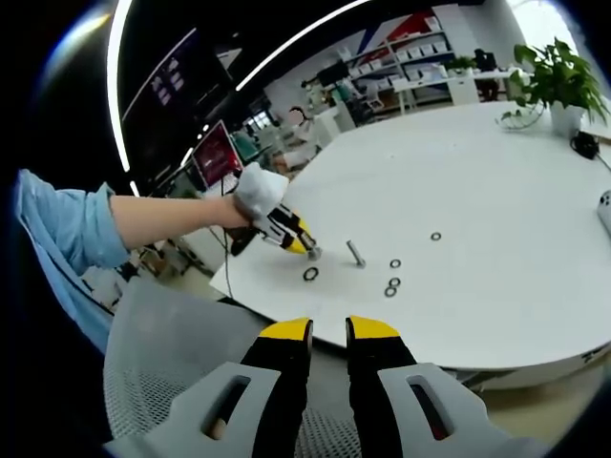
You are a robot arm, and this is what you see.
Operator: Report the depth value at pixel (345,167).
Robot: Around 0.755 meters.
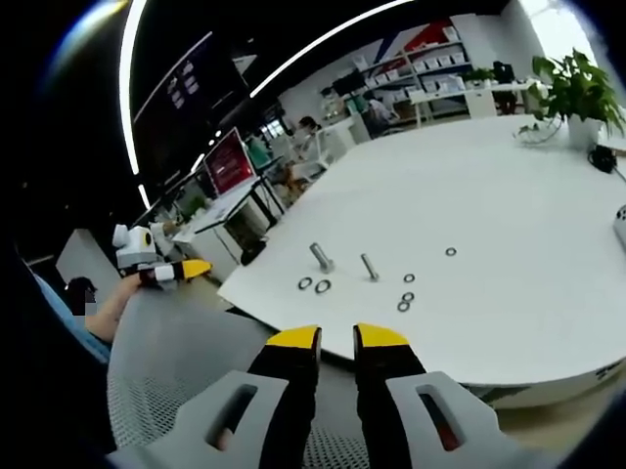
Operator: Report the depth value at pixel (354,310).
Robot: Around 0.325 meters.
